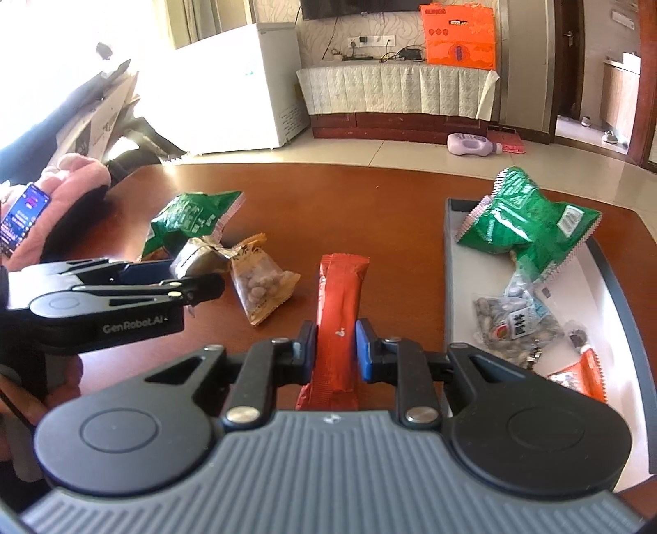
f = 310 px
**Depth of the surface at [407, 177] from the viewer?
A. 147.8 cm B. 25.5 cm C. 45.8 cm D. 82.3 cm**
C.

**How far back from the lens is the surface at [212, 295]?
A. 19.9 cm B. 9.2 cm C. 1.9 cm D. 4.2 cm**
A.

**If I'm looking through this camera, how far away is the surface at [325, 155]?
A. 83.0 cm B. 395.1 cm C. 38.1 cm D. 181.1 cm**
D.

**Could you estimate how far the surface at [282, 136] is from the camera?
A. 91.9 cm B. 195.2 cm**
B.

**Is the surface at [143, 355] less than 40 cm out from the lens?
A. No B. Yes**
B.

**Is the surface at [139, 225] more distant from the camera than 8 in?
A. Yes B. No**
A.

